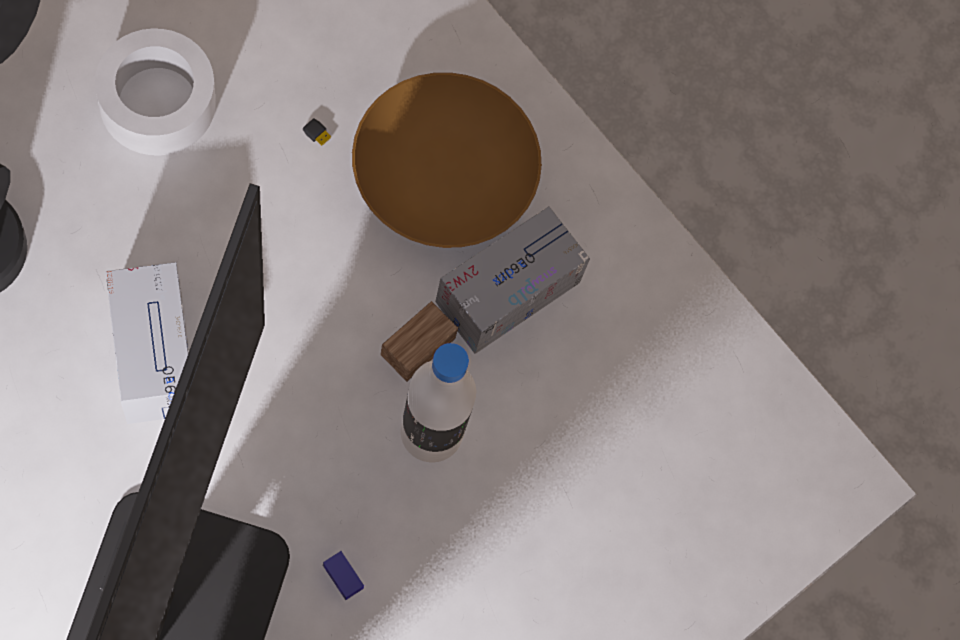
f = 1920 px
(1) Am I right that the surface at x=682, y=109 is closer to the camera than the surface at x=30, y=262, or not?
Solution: No.
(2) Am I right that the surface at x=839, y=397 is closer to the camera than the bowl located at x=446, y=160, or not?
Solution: No.
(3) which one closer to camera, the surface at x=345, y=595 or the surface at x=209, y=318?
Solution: The surface at x=209, y=318.
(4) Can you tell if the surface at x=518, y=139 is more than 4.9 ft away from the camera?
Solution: Yes.
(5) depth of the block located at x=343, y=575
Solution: 5.8 ft.
